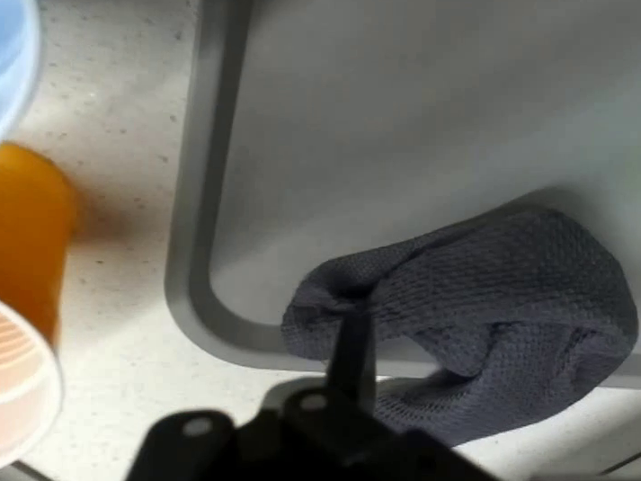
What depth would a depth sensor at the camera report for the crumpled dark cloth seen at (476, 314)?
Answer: 0.302 m
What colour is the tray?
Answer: The tray is grey.
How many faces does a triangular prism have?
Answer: A triangular prism has five faces.
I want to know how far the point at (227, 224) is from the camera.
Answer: 0.337 m
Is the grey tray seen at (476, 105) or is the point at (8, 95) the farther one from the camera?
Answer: The grey tray seen at (476, 105)
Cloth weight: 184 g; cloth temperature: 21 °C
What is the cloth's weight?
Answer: The cloth's weight is 184 g.
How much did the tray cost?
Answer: Can't tell from the photo.
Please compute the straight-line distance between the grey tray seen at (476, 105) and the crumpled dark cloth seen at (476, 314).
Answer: 0.102 m
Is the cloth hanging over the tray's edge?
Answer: Yes, part of the cloth hangs over the tray's edge.
